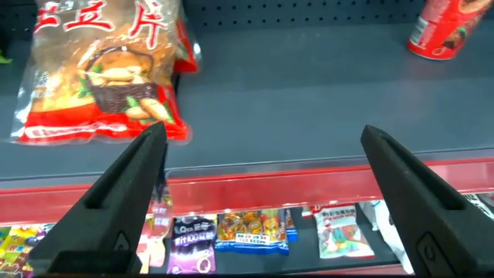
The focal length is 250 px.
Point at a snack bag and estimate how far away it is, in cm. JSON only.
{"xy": [251, 230], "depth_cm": 54.0}
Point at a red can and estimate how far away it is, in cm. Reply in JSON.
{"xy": [450, 18], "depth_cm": 31.7}
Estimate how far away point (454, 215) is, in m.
0.073
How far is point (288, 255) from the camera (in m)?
0.527
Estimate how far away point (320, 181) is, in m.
0.232
